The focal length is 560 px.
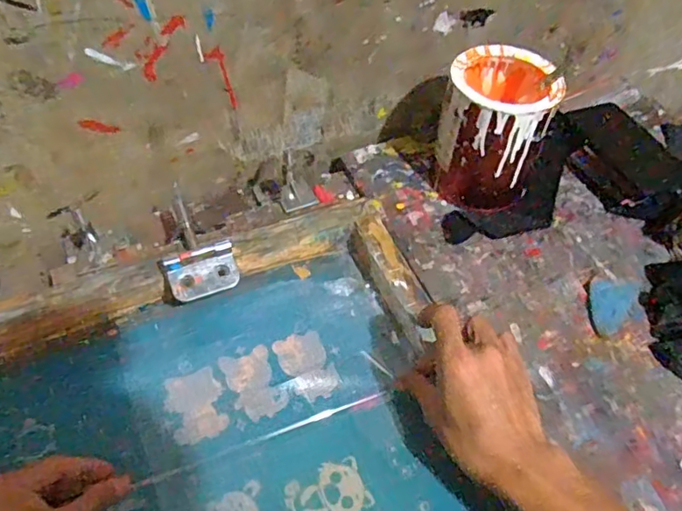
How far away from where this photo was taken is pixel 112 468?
0.414m

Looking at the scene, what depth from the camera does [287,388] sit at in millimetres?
472

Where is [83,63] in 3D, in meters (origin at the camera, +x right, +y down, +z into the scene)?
(-0.220, -0.164, 0.482)

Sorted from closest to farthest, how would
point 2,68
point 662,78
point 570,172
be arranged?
1. point 2,68
2. point 570,172
3. point 662,78

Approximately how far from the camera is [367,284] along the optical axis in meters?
0.539

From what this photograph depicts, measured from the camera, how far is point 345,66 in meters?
0.586

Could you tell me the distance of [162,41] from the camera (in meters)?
0.493

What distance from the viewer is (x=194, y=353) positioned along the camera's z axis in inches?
19.22

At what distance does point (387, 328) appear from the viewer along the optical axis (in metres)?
0.515

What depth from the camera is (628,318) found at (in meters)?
0.529

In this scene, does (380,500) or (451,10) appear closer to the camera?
(380,500)

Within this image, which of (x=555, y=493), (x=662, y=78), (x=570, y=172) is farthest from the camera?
(x=662, y=78)

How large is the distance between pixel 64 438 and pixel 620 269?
1.722 feet

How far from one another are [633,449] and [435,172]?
1.093 feet

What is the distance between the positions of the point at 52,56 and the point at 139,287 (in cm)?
20.4

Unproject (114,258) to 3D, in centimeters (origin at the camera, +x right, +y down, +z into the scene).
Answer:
(-20.3, 0.3, 50.4)

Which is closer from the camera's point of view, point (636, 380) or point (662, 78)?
point (636, 380)

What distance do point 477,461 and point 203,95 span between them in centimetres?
40.8

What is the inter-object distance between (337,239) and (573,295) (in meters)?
0.231

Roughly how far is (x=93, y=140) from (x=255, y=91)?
0.535ft

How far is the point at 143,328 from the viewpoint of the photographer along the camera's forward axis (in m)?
0.500

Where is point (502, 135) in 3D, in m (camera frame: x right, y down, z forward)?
(0.150, -0.112, 0.525)

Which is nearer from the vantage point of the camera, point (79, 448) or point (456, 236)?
point (79, 448)
